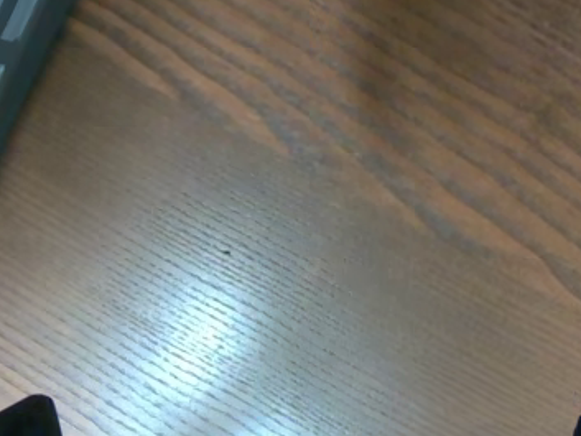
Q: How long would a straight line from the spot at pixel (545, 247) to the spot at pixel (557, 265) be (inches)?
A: 0.4 in
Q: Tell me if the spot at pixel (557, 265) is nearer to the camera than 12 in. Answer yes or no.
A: yes
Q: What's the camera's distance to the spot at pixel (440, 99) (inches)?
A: 9.7 in
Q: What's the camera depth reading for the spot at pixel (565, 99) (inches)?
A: 9.5 in
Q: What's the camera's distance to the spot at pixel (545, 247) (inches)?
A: 9.8 in
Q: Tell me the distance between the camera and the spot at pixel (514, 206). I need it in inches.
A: 9.8 in
